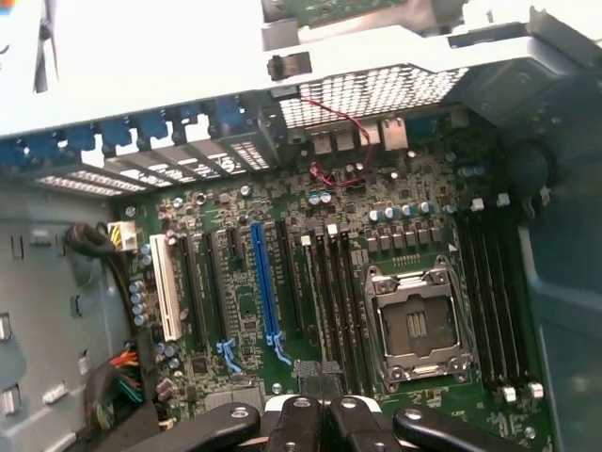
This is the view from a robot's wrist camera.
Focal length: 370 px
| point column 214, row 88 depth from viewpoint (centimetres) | 16.2 |
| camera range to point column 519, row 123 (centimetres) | 25.5 |
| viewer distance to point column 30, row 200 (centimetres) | 23.1 |
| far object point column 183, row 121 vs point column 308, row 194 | point column 308, row 194 |
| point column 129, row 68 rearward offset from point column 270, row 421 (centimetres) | 23.9 |
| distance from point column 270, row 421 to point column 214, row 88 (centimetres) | 13.4 |
